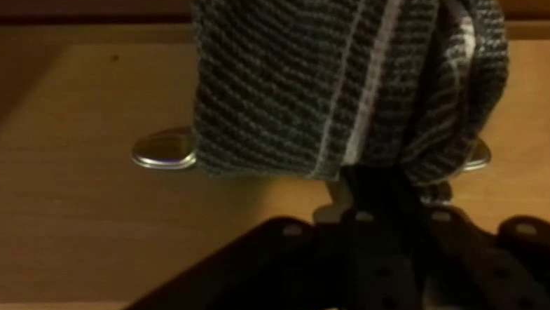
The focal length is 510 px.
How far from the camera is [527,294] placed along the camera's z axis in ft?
0.289

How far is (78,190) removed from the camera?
0.630 ft

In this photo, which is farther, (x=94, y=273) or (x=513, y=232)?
(x=94, y=273)

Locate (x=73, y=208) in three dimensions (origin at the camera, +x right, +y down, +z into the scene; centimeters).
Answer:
(-7.3, 1.9, 18.8)

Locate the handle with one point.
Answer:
[163, 153]

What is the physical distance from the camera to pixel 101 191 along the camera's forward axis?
192 mm

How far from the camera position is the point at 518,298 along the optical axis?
0.087 metres

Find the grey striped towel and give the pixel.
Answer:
(315,54)

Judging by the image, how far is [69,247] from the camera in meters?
0.179

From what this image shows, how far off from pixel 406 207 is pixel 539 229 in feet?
0.098

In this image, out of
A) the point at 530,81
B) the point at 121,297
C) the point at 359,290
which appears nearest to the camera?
the point at 359,290

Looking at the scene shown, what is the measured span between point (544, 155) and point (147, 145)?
6.13 inches

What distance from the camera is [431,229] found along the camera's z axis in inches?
4.57

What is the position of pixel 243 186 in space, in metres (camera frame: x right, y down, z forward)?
(-0.012, 0.012, 0.191)

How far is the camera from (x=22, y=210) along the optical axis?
18.8 centimetres

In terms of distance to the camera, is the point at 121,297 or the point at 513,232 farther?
the point at 121,297

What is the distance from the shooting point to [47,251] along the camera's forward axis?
7.04 inches

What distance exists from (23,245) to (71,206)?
0.020 metres

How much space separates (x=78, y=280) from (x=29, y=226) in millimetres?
29
